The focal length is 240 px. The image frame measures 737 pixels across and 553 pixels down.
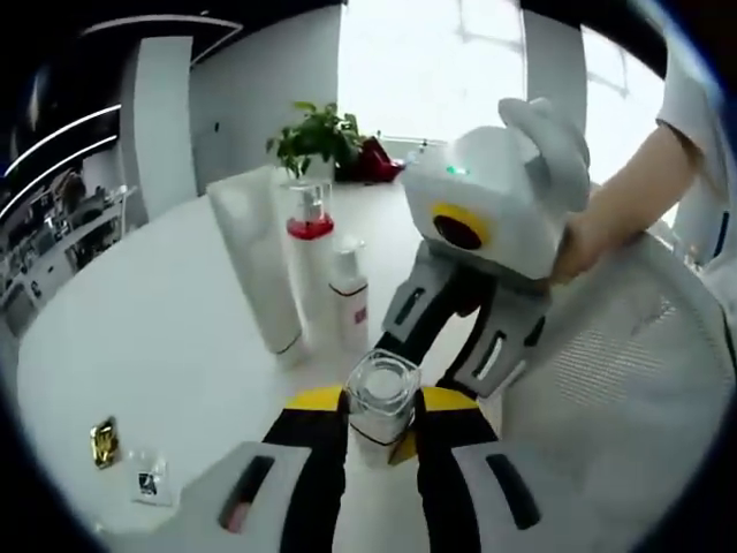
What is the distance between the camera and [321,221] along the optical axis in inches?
8.34

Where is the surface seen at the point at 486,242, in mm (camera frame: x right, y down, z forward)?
(43, -13, 85)

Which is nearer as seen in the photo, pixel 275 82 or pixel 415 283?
pixel 415 283

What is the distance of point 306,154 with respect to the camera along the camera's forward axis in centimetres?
78.2

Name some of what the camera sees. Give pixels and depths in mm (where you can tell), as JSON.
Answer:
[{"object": "gold packet", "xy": [104, 440]}, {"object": "small clear glass jar", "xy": [382, 398]}, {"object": "small sachet", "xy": [147, 478]}, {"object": "tall white tube", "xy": [259, 265], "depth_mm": 163}, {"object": "red band", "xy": [310, 228]}, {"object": "small white bottle", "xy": [349, 305], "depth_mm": 208}]

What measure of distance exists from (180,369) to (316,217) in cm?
24.0

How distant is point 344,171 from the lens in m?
0.929

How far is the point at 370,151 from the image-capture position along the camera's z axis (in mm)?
883

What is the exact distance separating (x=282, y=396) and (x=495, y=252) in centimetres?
21.4

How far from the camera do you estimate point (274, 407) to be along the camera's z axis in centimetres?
19.0

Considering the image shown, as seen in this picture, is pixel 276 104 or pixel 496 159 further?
pixel 276 104

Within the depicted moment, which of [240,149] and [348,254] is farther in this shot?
[240,149]

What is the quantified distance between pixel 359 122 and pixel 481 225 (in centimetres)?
247.9

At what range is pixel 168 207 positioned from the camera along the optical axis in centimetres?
190.4

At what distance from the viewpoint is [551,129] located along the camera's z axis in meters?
0.060

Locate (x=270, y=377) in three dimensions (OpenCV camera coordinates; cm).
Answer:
(-10.6, 10.3, 21.8)

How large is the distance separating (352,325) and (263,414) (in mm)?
122

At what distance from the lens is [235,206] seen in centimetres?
13.3
